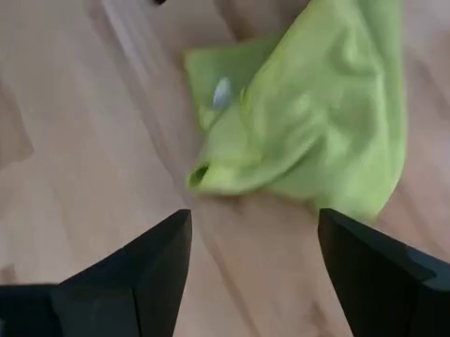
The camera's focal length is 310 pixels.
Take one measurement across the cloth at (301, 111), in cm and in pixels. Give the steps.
Real span ≈ 15.6 cm
Edges: (197, 111), (405, 111)
Apparent span = 405 - 197 = 208 px
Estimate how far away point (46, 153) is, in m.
0.235
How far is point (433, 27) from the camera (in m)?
0.264
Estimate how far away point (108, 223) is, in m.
0.221
